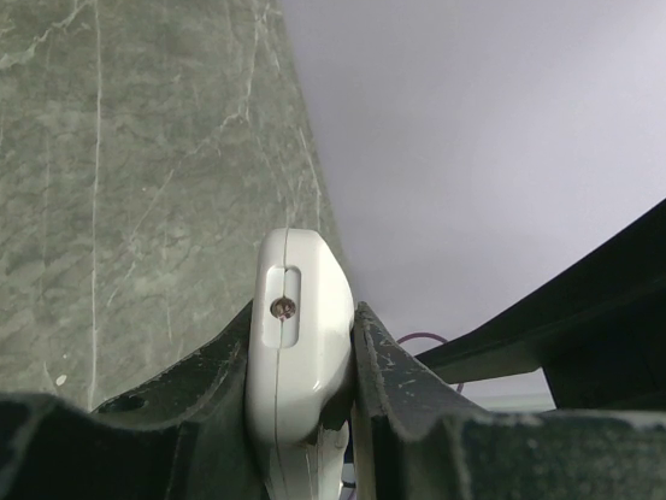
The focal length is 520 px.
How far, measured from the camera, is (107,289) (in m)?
0.389

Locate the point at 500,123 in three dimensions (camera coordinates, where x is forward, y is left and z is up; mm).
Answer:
(721, -233, 176)

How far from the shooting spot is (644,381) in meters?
0.165

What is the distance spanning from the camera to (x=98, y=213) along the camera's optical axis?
0.393m

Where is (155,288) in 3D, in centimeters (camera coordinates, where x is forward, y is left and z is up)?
(43.3, 14.7, -3.2)

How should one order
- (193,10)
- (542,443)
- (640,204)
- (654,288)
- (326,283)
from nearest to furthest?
(542,443) → (326,283) → (654,288) → (193,10) → (640,204)

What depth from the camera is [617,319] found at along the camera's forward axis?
0.167m

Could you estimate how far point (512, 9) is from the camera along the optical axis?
688mm

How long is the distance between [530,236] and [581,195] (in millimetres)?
86

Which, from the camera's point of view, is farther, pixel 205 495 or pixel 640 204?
pixel 640 204

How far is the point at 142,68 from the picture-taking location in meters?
0.469

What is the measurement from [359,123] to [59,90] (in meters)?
0.484

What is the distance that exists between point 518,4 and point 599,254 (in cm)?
63.9

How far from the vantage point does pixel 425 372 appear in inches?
3.68

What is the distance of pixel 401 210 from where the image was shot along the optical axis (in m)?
0.796

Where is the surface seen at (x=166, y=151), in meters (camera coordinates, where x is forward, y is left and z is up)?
(0.479, 0.153, 0.091)

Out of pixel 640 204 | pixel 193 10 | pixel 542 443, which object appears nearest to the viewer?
pixel 542 443

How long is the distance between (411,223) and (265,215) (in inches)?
10.55

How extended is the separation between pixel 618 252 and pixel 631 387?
0.154 ft

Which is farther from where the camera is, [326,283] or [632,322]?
[632,322]

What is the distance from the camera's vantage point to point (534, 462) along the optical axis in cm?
3.2

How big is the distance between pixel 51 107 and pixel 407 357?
369mm

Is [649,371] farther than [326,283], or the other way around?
[649,371]
